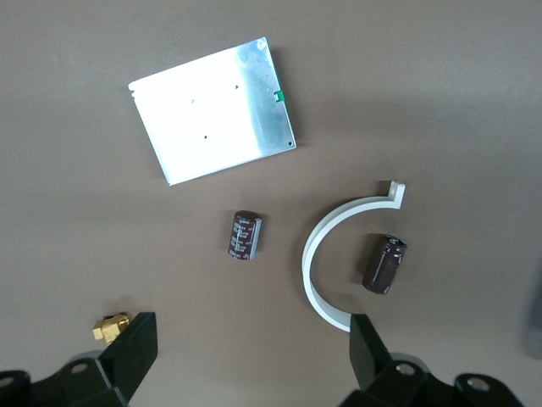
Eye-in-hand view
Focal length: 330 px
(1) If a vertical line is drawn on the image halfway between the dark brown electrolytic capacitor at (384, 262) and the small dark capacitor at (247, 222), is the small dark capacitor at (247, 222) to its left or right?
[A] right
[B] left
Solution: B
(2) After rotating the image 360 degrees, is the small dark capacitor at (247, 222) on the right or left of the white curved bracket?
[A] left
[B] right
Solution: A
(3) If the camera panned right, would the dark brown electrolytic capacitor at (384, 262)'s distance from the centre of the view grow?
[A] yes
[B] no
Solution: B
